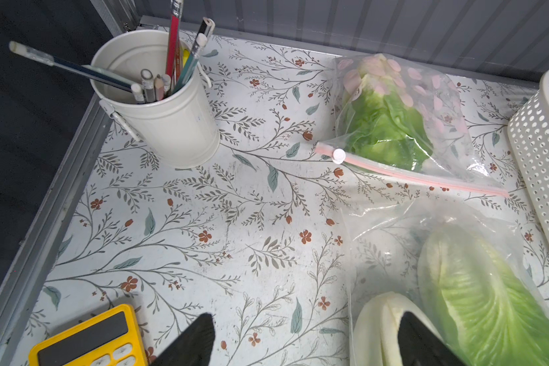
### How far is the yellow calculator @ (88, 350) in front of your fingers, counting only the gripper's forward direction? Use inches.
2.5

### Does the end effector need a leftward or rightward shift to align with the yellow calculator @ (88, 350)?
left

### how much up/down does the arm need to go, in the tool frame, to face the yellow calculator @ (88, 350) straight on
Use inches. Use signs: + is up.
-4.9

